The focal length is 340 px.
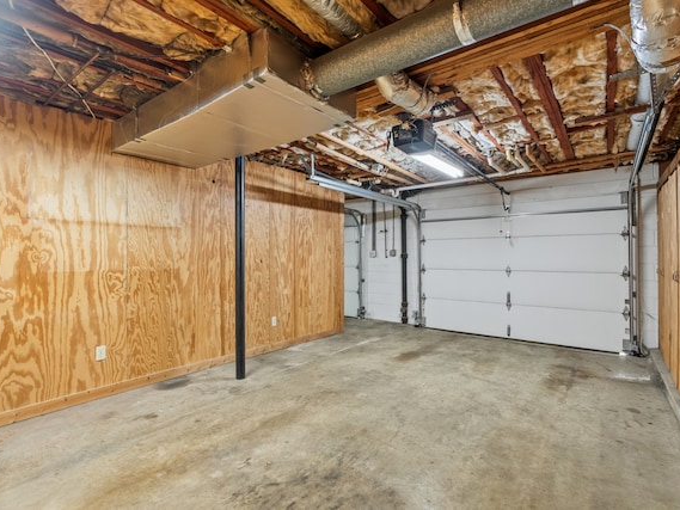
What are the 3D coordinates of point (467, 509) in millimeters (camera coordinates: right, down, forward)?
(618, 1227, 1638)

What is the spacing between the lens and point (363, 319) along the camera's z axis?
22.2ft

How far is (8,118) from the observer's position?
2604mm

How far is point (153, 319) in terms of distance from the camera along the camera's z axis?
339cm

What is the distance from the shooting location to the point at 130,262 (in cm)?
325

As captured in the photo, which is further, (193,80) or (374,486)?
(193,80)

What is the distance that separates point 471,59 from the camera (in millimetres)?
1938

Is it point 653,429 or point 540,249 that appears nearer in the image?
point 653,429

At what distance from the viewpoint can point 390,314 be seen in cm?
651

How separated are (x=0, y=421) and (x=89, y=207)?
5.59ft

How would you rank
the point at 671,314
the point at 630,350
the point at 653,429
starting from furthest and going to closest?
the point at 630,350 → the point at 671,314 → the point at 653,429

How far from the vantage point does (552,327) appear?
477 centimetres

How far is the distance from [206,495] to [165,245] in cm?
243

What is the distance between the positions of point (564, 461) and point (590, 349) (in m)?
3.17

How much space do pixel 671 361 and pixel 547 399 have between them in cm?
143

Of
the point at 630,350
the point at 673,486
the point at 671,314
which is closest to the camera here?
the point at 673,486

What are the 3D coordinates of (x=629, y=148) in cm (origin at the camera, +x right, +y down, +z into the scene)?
(303, -111, 352)

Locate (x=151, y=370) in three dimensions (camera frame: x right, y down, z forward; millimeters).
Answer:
(-1822, 1121, 3356)

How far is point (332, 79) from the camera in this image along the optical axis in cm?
187

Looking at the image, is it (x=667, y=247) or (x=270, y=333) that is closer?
(x=667, y=247)

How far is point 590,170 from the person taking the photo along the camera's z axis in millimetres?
4581

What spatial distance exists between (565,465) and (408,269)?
444 cm

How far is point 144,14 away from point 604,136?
13.2ft
